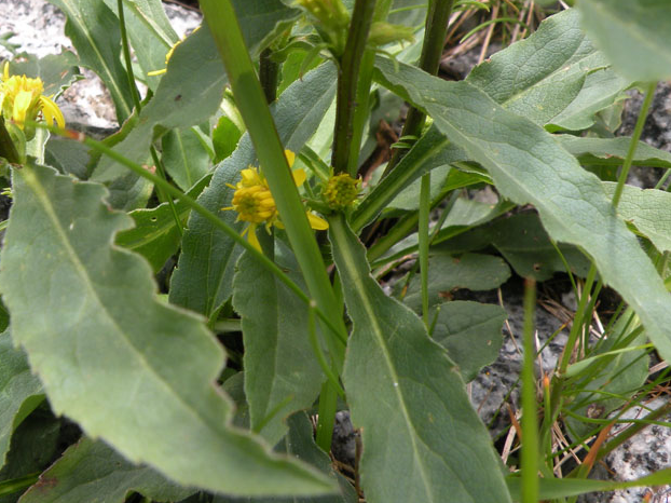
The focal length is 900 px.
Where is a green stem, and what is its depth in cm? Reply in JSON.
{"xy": [211, 219], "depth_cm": 15.5}
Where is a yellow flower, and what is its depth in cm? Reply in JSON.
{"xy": [263, 202], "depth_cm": 18.5}
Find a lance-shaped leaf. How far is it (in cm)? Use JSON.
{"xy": [564, 211], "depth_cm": 17.0}
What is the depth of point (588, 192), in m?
0.173
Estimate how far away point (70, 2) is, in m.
0.253
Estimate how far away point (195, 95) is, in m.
0.160
